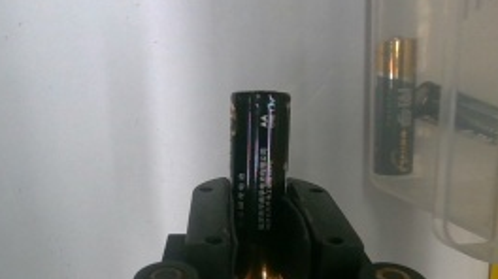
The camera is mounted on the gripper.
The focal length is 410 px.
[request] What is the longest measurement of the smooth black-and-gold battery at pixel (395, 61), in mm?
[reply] 48
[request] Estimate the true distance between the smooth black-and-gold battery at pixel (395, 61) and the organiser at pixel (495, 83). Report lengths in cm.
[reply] 8
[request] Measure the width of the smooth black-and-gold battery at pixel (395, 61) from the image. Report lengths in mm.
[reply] 13
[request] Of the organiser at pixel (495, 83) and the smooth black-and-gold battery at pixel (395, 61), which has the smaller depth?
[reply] smooth black-and-gold battery
